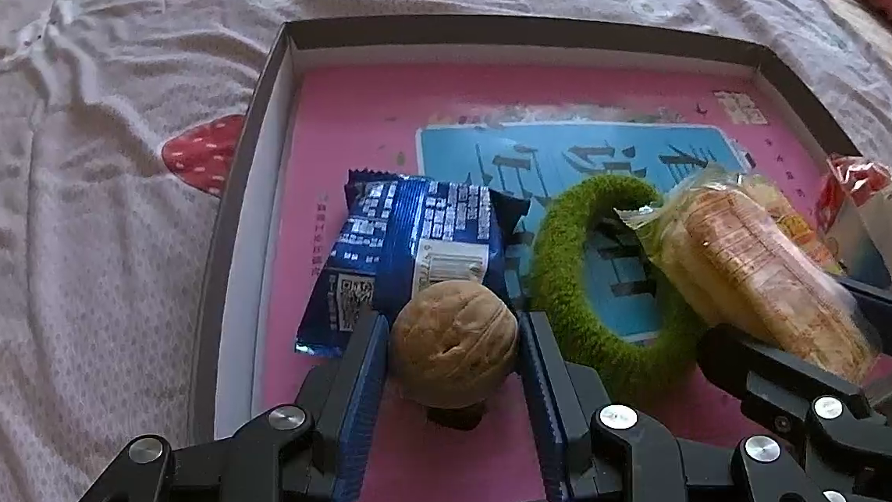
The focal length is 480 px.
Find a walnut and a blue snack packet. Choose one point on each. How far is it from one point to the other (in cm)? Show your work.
Walnut: pixel (454, 342), depth ≈ 11.0 cm
Blue snack packet: pixel (411, 244), depth ≈ 14.7 cm
Offset in the image plane ≈ 2.4 cm
Depth offset = 14.7 − 11.0 = 3.7 cm
Distance = √(offset in the image plane² + depth offset²) = √(2.4² + 3.7²) = 4.4 cm
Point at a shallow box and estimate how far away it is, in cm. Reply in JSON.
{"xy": [247, 151], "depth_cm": 17.1}
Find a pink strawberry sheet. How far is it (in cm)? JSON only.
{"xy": [76, 151], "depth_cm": 19.3}
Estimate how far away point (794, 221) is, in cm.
16.2
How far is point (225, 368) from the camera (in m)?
0.124
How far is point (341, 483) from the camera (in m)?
0.069
